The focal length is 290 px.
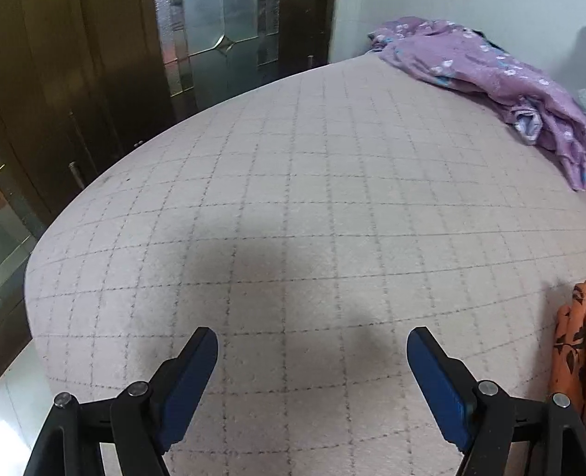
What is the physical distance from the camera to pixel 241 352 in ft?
0.516

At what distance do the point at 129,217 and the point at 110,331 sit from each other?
0.105 metres

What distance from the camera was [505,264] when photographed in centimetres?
20.4

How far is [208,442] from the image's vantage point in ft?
0.401

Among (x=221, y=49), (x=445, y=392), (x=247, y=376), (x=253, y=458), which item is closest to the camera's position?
(x=445, y=392)

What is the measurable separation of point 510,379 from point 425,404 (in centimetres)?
7.6

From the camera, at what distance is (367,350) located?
15.9 cm

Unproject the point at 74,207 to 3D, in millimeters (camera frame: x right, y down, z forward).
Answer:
(-231, -36, 233)

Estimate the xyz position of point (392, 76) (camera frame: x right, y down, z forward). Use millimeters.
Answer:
(172, -291, 426)

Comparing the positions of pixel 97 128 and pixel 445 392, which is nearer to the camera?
pixel 445 392

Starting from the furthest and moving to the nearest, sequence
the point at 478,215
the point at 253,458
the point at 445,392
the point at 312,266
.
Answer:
the point at 478,215 → the point at 312,266 → the point at 253,458 → the point at 445,392

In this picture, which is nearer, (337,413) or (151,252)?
(337,413)

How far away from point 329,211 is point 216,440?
0.604 ft

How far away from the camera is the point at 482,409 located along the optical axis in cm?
5.5

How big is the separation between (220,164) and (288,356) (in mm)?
192

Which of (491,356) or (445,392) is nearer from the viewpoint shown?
(445,392)

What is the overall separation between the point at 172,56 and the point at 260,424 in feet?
2.363

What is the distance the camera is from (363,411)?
0.136 metres

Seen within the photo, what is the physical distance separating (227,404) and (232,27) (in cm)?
80.6

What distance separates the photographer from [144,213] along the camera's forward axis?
0.738 ft

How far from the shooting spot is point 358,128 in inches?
12.48

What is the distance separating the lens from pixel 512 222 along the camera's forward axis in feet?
0.780

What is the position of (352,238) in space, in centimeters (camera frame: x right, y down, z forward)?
(4.5, 0.0, 21.3)
